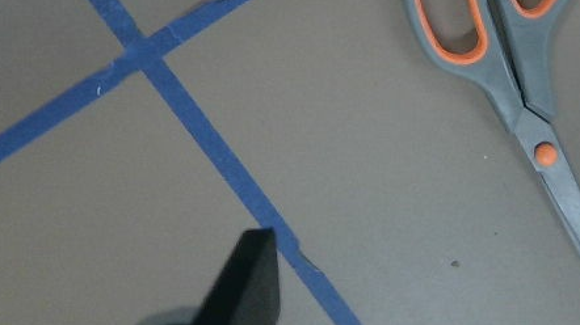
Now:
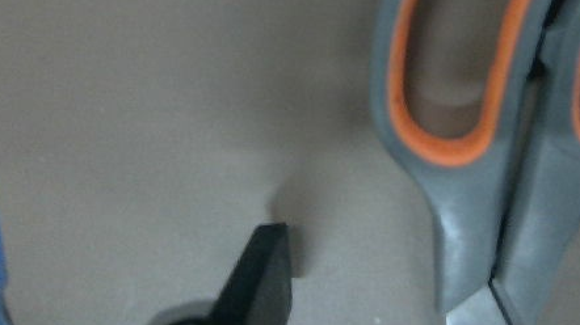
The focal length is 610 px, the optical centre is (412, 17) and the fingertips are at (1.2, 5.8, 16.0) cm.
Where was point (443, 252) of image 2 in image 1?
[495, 102]
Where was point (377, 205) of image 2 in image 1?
[452, 100]
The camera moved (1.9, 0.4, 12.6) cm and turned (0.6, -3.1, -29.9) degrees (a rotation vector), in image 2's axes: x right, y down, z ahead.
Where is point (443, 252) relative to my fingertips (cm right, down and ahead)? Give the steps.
In image 1: (495, 102)
Lens distortion: small
Without the rotation = (495, 102) rotated by (-0.6, 3.1, 29.9) degrees = (472, 148)
Disparity in y = 148 - 252 = -104 px
Pixels from centre = 148 - 17 = 131 px
Depth = (focal length · move down - pixels from centre · move ahead) / disparity = (610 · 0.4 - 131 · 12.6) / (-104) = (244 - 1650.6) / (-104) = -1406.6 / (-104) = 13.5 cm
Right of the camera = (x - centre x) · depth / focal length = (443 - 412) · 13.5 / 610 = 0.7 cm
Down from the camera = (y - centre y) · depth / focal length = (252 - 17) · 13.5 / 610 = 5.2 cm
From the fingertips = (right, down, depth) - fingertips = (0.7, 5.2, 13.5) - (1.2, 5.8, 16.0) = (-0.5, -0.6, -2.5) cm
Would closing now pinch that exact spot? yes
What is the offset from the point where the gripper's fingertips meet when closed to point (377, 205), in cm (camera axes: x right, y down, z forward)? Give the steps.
In image 1: (452, 100)
Lens distortion: small
Without the rotation = (452, 100) rotated by (-0.6, 3.1, 29.9) degrees = (435, 124)
Disparity in y = 124 - 205 = -81 px
Pixels from centre = 124 - 17 = 107 px
Depth = (focal length · move down - pixels from centre · move ahead) / disparity = (610 · 0.4 - 107 · 12.6) / (-81) = (244 - 1348.2) / (-81) = -1104.2 / (-81) = 13.6 cm
Right of the camera = (x - centre x) · depth / focal length = (377 - 412) · 13.6 / 610 = -0.8 cm
Down from the camera = (y - centre y) · depth / focal length = (205 - 17) · 13.6 / 610 = 4.2 cm
From the fingertips = (right, down, depth) - fingertips = (-0.8, 4.2, 13.6) - (1.2, 5.8, 16.0) = (-2.0, -1.6, -2.4) cm
Would closing now pinch that exact spot? no
